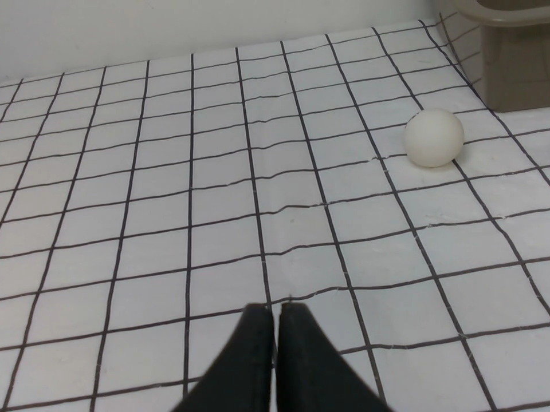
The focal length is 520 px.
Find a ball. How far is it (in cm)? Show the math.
Pixel: (433, 129)
Endpoints: (404, 138), (464, 138)
Apparent size = 464 - 404 = 60 px
Physical size ≈ 3.9 cm
Depth = focal length * physical size / apparent size = 520 * 3.9 / 60 = 33.8 cm
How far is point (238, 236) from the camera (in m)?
0.339
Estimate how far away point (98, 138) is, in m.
0.452
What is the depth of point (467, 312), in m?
0.274
